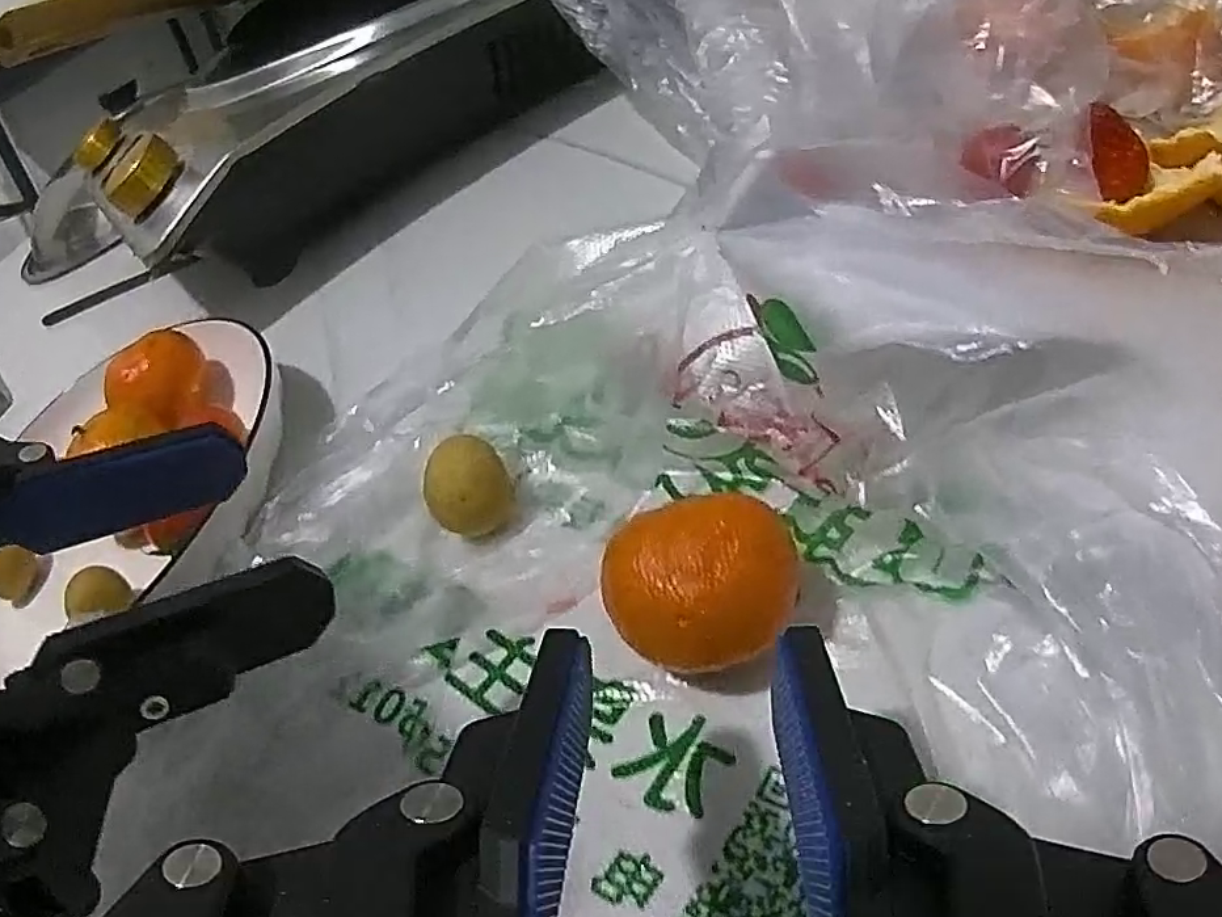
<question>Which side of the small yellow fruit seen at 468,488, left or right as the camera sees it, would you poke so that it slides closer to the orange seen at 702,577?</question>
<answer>left</answer>
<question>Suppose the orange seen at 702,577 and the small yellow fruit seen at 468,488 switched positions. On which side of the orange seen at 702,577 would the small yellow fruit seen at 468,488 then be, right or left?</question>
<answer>right</answer>
